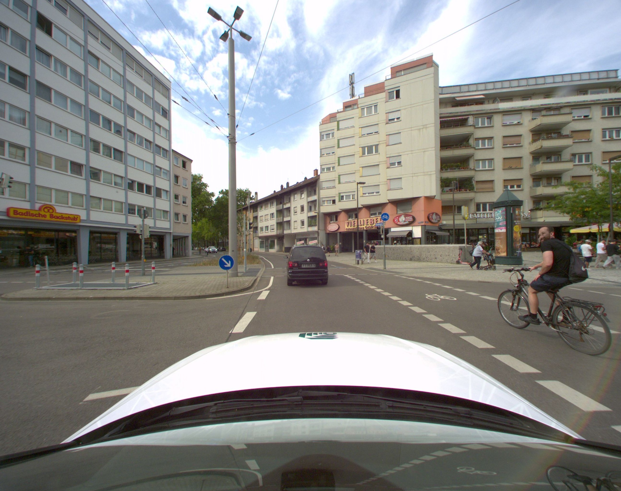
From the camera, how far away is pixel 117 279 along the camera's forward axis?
528 inches

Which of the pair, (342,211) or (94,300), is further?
(342,211)

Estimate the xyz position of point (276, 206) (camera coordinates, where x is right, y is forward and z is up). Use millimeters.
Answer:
(-8819, 53467, 8650)

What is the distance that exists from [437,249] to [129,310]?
19867mm

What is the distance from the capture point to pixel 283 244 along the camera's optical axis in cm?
5086

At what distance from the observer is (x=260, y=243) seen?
61.2 m

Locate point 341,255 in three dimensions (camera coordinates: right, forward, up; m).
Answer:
(3.87, 34.23, -1.65)

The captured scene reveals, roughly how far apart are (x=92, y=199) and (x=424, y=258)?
32.1 metres

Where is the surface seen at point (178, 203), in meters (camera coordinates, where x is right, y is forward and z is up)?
(-20.62, 35.09, 6.08)

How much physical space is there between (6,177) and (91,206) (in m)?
6.09

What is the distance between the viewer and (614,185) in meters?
17.3

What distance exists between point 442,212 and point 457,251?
16.3 m

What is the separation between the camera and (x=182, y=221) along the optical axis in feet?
119

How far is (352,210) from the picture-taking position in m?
36.3

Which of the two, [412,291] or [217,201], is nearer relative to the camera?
[412,291]

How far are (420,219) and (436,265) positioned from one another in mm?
11516

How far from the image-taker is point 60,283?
12.3 metres

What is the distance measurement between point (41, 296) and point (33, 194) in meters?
17.0

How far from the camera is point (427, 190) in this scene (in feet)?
88.9

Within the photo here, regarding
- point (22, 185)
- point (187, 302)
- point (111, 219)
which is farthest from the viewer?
point (111, 219)

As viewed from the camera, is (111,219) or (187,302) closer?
(187,302)

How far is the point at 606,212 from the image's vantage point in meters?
16.4

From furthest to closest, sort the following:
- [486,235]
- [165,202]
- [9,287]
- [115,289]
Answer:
[165,202], [486,235], [9,287], [115,289]
